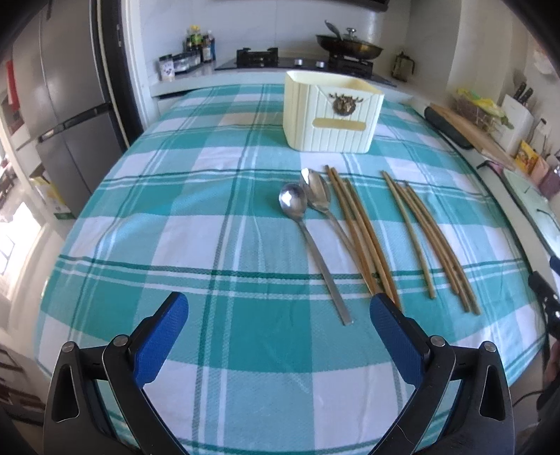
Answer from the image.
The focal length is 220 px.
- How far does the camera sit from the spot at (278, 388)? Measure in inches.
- ~5.7 inches
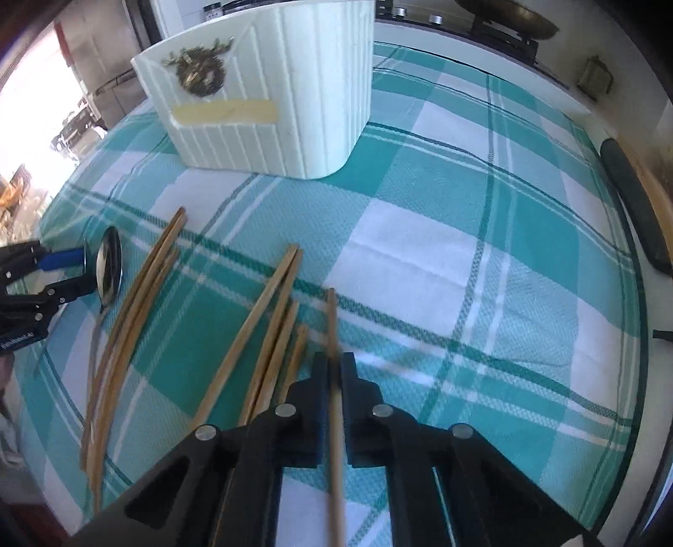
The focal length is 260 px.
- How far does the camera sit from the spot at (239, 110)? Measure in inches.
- ~4.9 inches
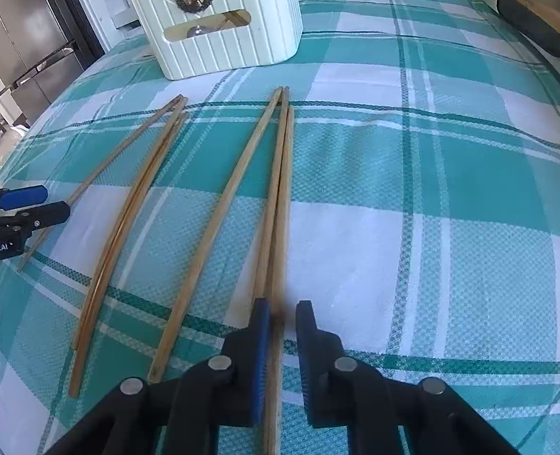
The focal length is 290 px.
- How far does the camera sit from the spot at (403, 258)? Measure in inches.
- ~5.2 inches
